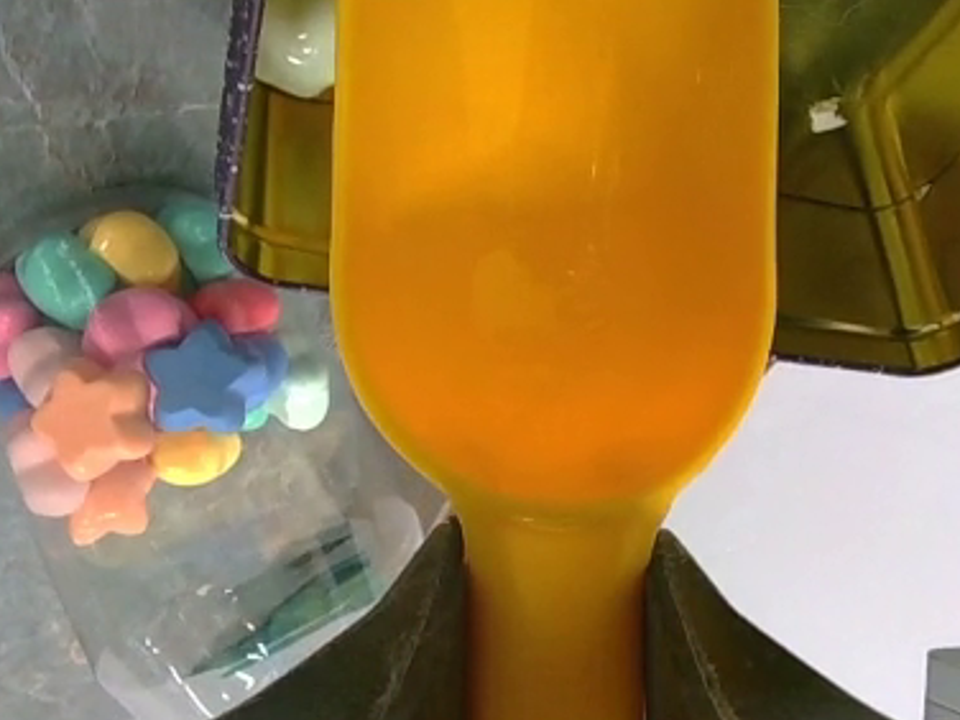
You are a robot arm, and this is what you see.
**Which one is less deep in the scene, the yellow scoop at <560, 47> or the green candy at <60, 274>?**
yellow scoop

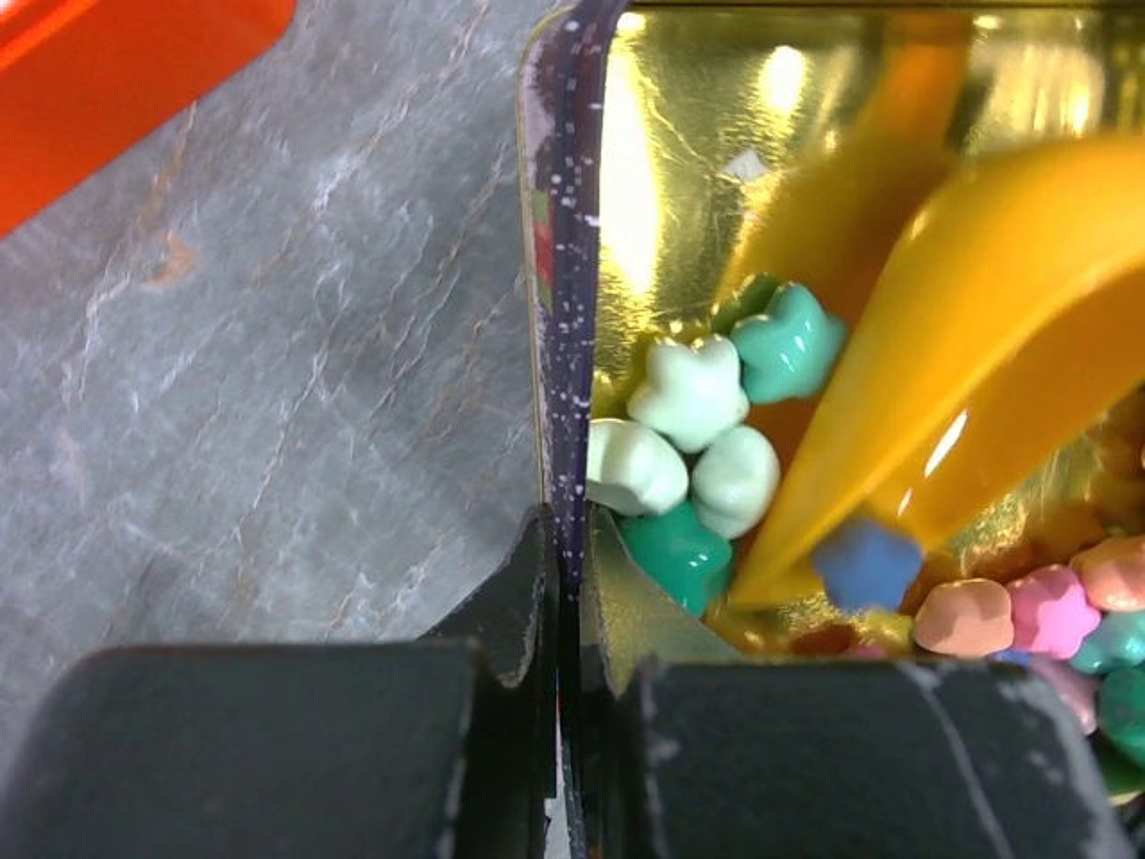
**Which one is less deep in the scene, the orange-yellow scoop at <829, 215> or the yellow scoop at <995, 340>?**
yellow scoop

